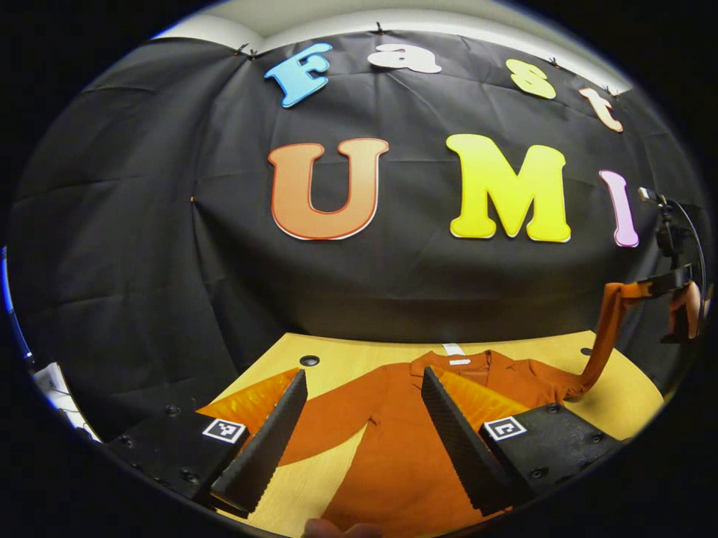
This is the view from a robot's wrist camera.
Looking at this photo, what's the depth of the table at x=339, y=357?
A) 88 centimetres
B) 59 centimetres
C) 40 centimetres
B)
Distance from the cardigan at x=406, y=449 to the table at x=339, y=357?
A) 35 centimetres
B) 56 centimetres
A)
How do the surface at x=246, y=125 and the cardigan at x=406, y=449 compare, which is closer to the camera?
A) the cardigan at x=406, y=449
B) the surface at x=246, y=125
A)
How far away does the surface at x=507, y=362 sit from the point where this was shot?
A) 87 centimetres
B) 49 centimetres
B)
From the surface at x=457, y=246, how far is the surface at x=432, y=233?
A) 7 centimetres
B) 10 centimetres
A)
Where along the depth axis is the surface at x=432, y=233, counting from the camera?
A) 84 centimetres
B) 53 centimetres
B)
